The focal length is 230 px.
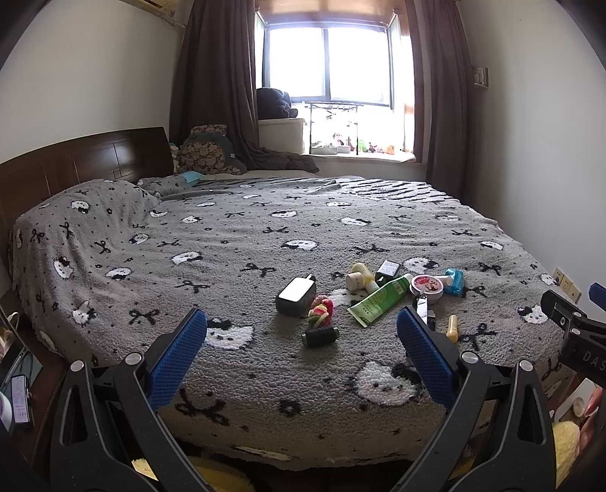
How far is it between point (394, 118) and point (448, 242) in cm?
212.1

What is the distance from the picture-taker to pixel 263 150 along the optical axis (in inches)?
71.15

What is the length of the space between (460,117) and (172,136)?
7.858ft

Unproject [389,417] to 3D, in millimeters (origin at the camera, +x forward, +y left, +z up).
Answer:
(221, -109, -222)

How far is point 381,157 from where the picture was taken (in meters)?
1.858

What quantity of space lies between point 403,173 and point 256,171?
119.3 cm

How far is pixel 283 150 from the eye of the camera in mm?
1818

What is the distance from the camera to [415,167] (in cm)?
172.3

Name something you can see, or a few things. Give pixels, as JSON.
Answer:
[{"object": "phone", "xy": [21, 394]}]

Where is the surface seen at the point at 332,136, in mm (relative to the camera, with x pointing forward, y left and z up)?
(2256, -300, 1128)

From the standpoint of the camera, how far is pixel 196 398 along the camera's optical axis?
0.798 ft

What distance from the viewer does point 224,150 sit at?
64.91 inches

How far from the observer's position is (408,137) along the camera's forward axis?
5.899 ft

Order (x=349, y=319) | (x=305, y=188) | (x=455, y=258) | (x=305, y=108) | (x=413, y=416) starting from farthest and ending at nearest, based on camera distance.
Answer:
(x=305, y=108), (x=305, y=188), (x=455, y=258), (x=349, y=319), (x=413, y=416)

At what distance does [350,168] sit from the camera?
179.7 centimetres

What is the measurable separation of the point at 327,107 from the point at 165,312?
2.244 m

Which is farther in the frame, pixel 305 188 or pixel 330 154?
pixel 330 154

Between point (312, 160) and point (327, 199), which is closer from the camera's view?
point (327, 199)
